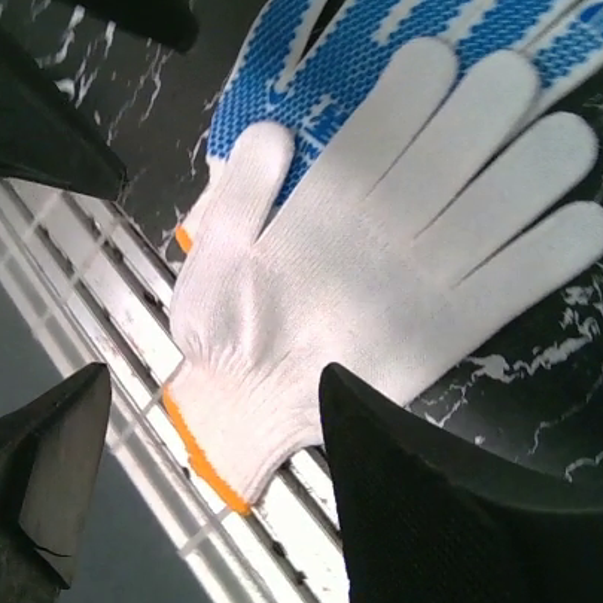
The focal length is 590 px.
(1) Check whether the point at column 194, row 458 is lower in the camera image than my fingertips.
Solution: Yes.
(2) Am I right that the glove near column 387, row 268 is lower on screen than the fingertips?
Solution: No.
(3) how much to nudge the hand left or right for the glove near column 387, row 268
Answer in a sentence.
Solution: The sideways correction needed to align the end effector with the glove near column 387, row 268 is 72 millimeters right.
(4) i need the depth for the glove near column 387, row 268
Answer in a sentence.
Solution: The camera is separated from the glove near column 387, row 268 by 250 millimeters.
